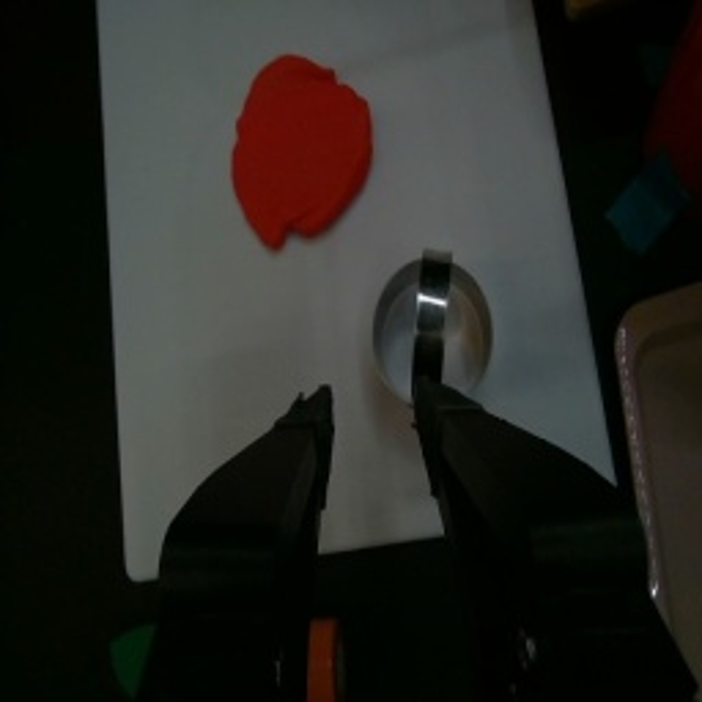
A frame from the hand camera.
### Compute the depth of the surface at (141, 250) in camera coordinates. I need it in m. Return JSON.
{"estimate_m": 0.254}

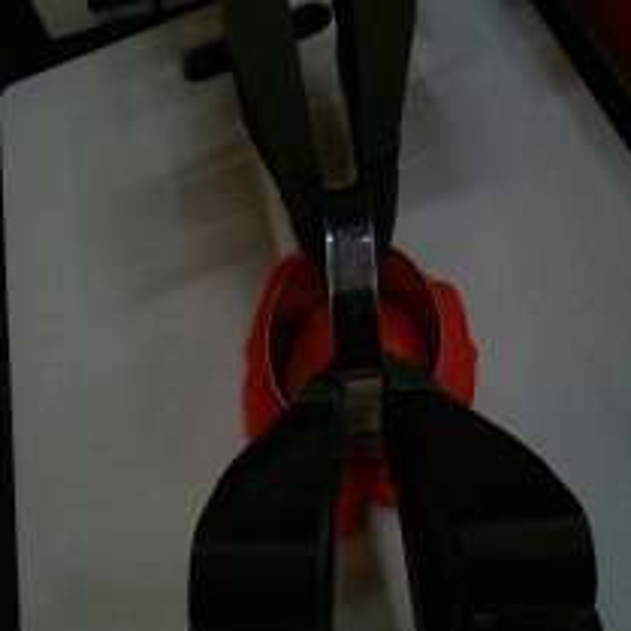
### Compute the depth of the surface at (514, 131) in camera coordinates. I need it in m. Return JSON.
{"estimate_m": 0.209}

